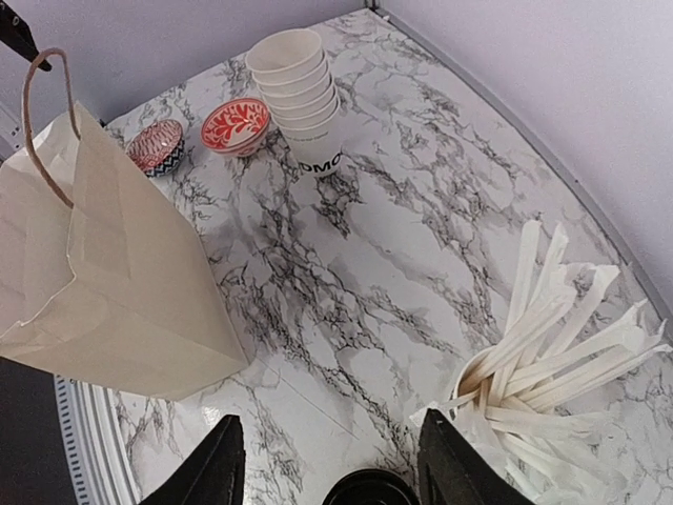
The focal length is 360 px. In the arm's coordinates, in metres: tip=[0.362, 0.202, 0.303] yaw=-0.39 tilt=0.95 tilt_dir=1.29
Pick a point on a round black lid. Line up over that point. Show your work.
Round black lid: pixel (365, 486)
Where the gripper would land: (372, 429)
Gap right in the picture ≈ -0.005 m
Gap up in the picture ≈ -0.053 m
Picture right, in the arm's axes = (cos(yaw), sin(yaw)) = (cos(-0.39), sin(-0.39)) = (0.925, -0.380)
Picture up, in the arm's axes = (-sin(yaw), cos(yaw)) = (0.380, 0.925)
Move = gap right · picture right + gap up · picture up = -0.005 · (0.925, -0.380) + (-0.053) · (0.380, 0.925) = (-0.025, -0.047) m
Goal = tip + move = (0.362, 0.202) + (-0.025, -0.047) = (0.337, 0.155) m
Distance to move = √((-0.025)² + (-0.047)²) = 0.053 m
Already lined up (within 0.02 m)? 0.053 ≥ 0.02, so no
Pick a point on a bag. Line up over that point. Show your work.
Bag: pixel (110, 302)
Where the gripper would land: (372, 429)
Gap right in the picture ≈ -0.152 m
Gap up in the picture ≈ 0.069 m
Picture right, in the arm's axes = (cos(yaw), sin(yaw)) = (cos(-0.39), sin(-0.39)) = (0.925, -0.380)
Picture up, in the arm's axes = (-sin(yaw), cos(yaw)) = (0.380, 0.925)
Move = gap right · picture right + gap up · picture up = -0.152 · (0.925, -0.380) + 0.069 · (0.380, 0.925) = (-0.114, 0.122) m
Goal = tip + move = (0.362, 0.202) + (-0.114, 0.122) = (0.248, 0.324) m
Distance to move = √((-0.114)² + 0.122²) = 0.167 m
Already lined up (within 0.02 m)? 0.167 ≥ 0.02, so no
